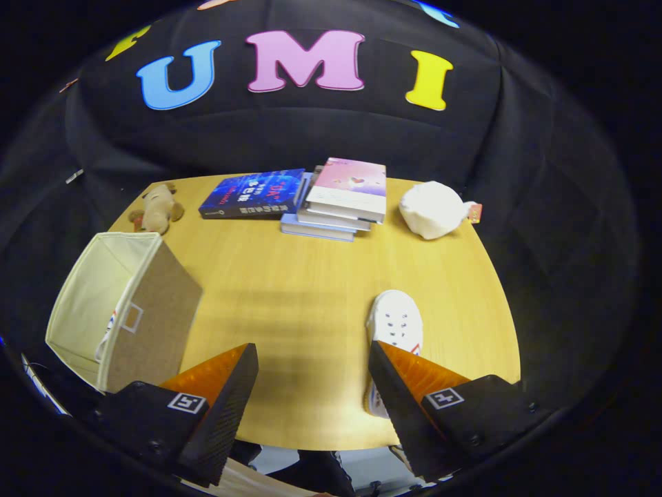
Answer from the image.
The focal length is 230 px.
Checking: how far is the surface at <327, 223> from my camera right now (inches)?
19.0 in from the camera.
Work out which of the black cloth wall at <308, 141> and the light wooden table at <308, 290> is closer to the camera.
That's the light wooden table.
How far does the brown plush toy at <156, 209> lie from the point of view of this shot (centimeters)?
I'd say 48.6 cm.
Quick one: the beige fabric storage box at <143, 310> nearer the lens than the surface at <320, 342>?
yes
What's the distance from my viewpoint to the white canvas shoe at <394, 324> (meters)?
I'd say 0.309 m.
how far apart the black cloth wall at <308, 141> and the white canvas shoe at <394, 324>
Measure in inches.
Close to 27.4 in.
